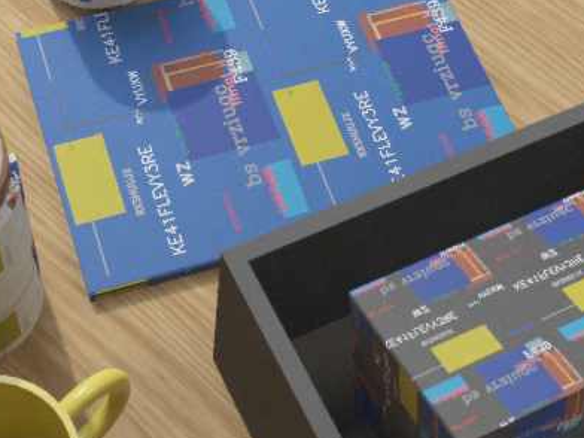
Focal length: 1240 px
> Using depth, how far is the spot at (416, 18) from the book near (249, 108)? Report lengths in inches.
4.6
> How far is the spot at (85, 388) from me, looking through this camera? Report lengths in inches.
20.8
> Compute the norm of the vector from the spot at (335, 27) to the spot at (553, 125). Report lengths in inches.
7.5
